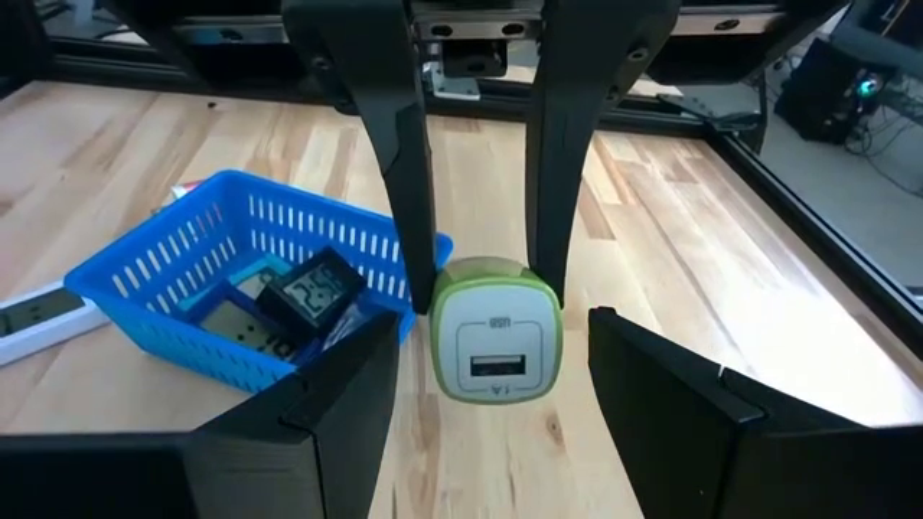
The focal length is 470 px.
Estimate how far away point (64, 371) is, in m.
0.235
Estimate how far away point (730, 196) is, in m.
0.465
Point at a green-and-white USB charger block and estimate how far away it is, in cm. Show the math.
Location: (495, 316)
Edges: (431, 330), (561, 330)
Size in pixels = 561 - 431 = 130 px
Real size: about 2.9 cm
Distance from the camera = focal length * real size / size in pixels = 470 * 2.9 / 130 = 10.5 cm
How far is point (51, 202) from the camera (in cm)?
32.8
